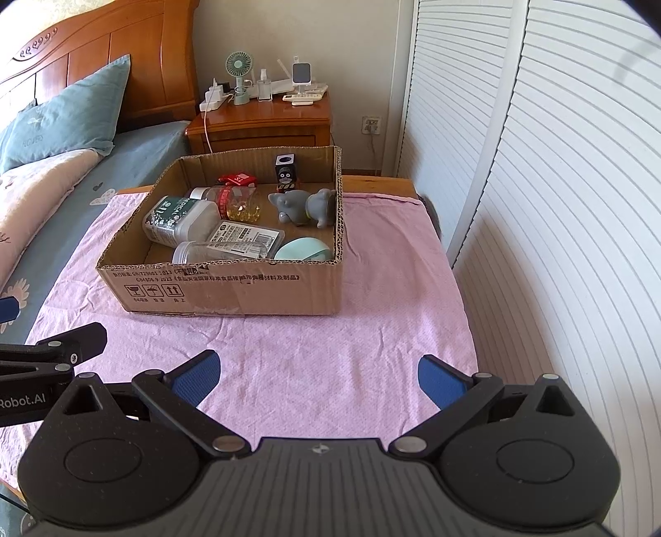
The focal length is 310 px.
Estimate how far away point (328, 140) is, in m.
0.900
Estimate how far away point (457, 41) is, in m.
0.561
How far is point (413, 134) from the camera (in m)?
1.056
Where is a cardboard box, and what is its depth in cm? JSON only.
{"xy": [136, 267], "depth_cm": 25.1}
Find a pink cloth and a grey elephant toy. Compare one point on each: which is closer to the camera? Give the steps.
Pink cloth: pixel (341, 375), depth: about 26.7 cm
Grey elephant toy: pixel (299, 207), depth: about 34.0 cm
Compare the depths: 26.7 < 34.0
Closer to the camera: pink cloth
